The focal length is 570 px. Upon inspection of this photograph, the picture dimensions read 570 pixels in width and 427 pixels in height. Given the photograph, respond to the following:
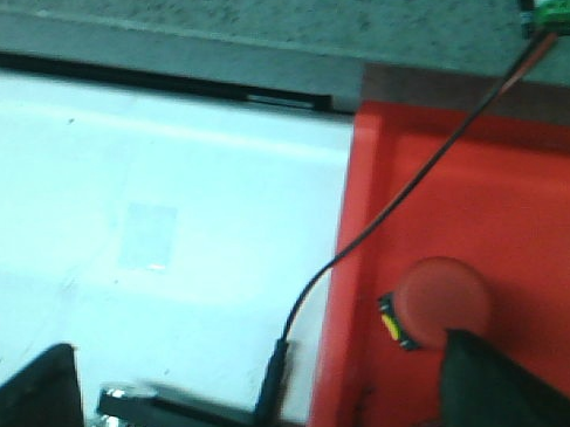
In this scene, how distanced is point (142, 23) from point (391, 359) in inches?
7.95

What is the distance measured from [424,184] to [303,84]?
0.305 ft

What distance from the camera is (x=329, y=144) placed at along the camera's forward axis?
32.9 cm

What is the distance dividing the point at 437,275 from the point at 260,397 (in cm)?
11.8

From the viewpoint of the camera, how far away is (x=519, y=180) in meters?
0.31

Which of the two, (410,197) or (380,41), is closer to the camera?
(380,41)

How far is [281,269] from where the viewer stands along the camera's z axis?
12.45 inches

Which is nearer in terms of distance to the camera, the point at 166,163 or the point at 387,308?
the point at 387,308

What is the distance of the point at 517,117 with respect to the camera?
0.26 m

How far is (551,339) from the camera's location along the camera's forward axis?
0.29 meters

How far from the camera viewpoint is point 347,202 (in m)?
0.29

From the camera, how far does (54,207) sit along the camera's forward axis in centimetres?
33.6

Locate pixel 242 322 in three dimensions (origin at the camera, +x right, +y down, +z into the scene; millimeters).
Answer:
(-23, 60, 311)

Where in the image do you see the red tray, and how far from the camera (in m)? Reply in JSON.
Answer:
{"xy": [505, 214], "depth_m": 0.311}

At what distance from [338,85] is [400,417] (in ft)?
0.55

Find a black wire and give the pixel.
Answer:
(441, 151)

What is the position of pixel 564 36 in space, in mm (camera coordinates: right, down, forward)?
(109, -69, 231)

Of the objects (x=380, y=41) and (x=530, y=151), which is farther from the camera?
(x=530, y=151)

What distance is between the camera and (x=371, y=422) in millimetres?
290
